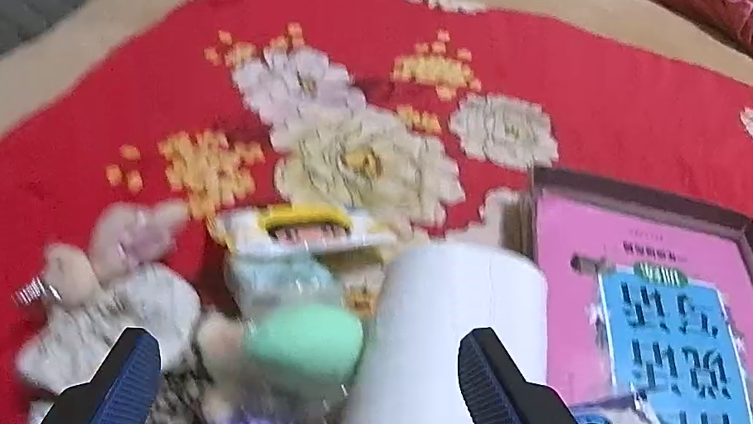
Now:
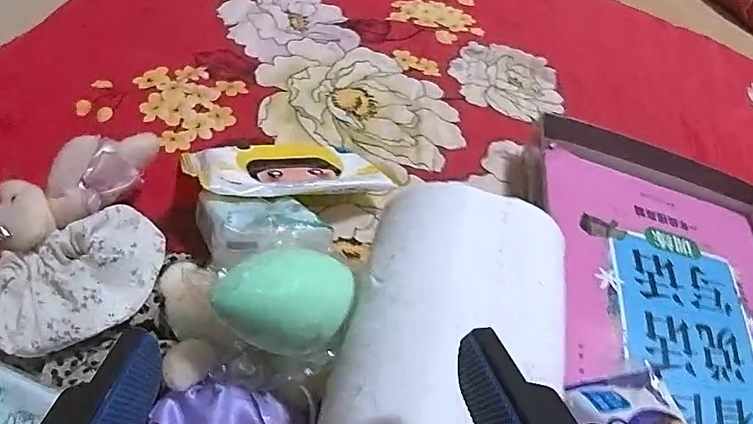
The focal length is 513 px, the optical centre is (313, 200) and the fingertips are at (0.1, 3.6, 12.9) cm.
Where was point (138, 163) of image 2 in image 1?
[170, 228]
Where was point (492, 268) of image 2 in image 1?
[484, 309]
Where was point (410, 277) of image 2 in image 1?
[413, 320]
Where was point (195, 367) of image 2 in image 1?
[231, 406]
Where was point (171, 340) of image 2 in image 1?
[206, 381]
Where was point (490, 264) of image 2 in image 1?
[482, 306]
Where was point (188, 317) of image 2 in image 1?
[223, 364]
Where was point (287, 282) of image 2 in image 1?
[306, 328]
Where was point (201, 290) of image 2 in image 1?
[232, 340]
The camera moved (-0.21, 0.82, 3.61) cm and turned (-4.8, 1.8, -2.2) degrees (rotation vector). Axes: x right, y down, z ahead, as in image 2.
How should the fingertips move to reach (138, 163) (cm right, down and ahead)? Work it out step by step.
In image 1: (170, 228)
Lens distortion: too large to triangulate
Depth by eye ≈ 26.1 cm
Right of the camera ≈ -9.3 cm
Down from the camera ≈ -1.9 cm
Offset = (right, down, depth) − fingertips = (-9.3, -1.9, 26.1) − (0.1, 3.6, 12.9) = (-9.4, -5.5, 13.2) cm
Between the fingers? no
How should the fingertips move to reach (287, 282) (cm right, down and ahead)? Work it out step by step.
In image 1: (306, 328)
Lens distortion: small
Without the rotation = (306, 328) rotated by (4.8, -1.8, 2.2) degrees = (286, 283)
Parallax in x = 286 − 287 = -1 px, too small to triangulate
Depth by eye ≈ 17.7 cm
Right of the camera = (x − centre x) × depth / focal length = (287 − 313) × 17.7 / 513 = -0.9 cm
Down from the camera = (y − centre y) × depth / focal length = (282 − 200) × 17.7 / 513 = 2.8 cm
Offset = (right, down, depth) − fingertips = (-0.9, 2.8, 17.7) − (0.1, 3.6, 12.9) = (-1.0, -0.8, 4.8) cm
Between the fingers? no
